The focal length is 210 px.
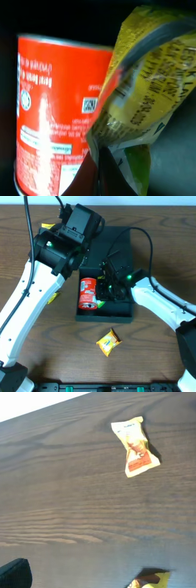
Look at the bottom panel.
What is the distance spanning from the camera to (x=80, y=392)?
521 millimetres

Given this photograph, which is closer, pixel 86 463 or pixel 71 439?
pixel 86 463

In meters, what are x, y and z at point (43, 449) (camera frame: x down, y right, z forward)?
(-0.101, -0.133, 0.544)

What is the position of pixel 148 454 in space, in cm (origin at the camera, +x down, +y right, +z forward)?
(-6.4, 9.3, 37.6)

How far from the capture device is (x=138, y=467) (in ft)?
1.250

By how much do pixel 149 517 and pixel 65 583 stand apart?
219 millimetres

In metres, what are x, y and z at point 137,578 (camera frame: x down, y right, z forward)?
(0.147, 0.066, 0.338)

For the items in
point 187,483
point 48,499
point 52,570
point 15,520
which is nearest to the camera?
point 187,483

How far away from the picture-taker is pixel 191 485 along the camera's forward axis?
1.161 feet

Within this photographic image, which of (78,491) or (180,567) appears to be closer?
(180,567)

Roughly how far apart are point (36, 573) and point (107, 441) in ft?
1.072

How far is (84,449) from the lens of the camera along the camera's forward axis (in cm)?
48.3

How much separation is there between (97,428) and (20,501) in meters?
0.256

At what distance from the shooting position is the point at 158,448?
1.310 feet

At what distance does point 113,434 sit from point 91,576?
0.295 metres

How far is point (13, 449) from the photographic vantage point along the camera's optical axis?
59.7 centimetres

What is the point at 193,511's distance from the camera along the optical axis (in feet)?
1.125

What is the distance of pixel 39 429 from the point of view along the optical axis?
56.5cm

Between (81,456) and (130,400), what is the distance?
0.161 meters

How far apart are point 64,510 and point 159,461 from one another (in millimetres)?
229

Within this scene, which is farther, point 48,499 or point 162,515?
point 48,499

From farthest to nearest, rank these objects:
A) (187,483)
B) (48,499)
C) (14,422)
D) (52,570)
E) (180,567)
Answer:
1. (14,422)
2. (48,499)
3. (52,570)
4. (187,483)
5. (180,567)

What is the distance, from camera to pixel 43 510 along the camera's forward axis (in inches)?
19.73
